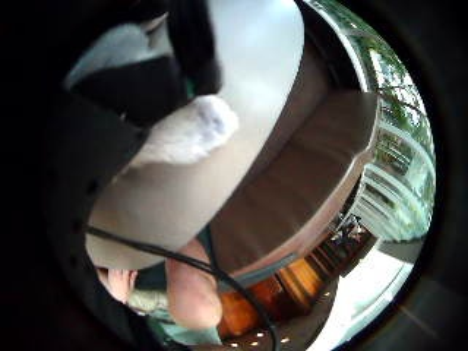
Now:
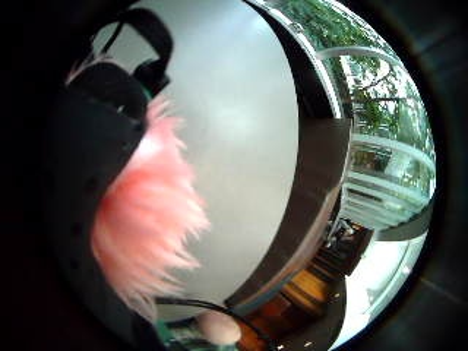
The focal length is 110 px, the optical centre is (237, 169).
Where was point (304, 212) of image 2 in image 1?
[326, 173]
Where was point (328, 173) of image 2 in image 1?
[355, 134]
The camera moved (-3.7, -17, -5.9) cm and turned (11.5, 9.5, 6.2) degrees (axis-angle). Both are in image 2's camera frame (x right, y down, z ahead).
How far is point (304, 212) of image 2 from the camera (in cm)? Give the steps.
In image 1: (326, 173)
Lens distortion: too large to triangulate
Depth by eye: about 51.2 cm
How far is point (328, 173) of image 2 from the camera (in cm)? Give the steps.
In image 1: (355, 134)
Lens distortion: too large to triangulate
Depth by eye: about 53.0 cm
